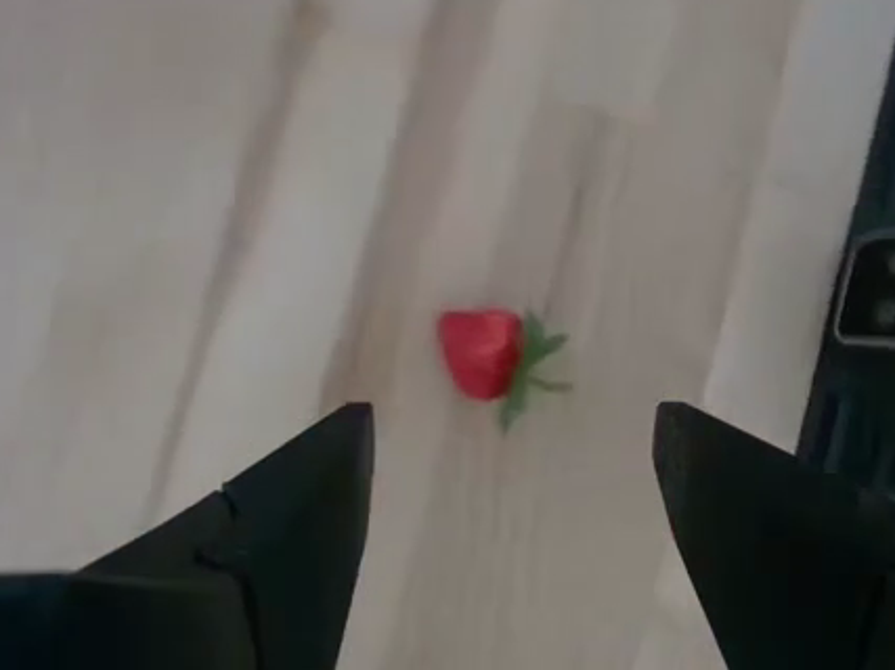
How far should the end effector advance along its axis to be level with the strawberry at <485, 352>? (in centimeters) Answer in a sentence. Measured along the approach axis, the fingertips are short of the strawberry at <485, 352> by 10.9 cm.
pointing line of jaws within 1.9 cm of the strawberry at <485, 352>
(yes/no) no
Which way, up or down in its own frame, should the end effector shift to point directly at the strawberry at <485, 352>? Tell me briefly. The gripper should go down.
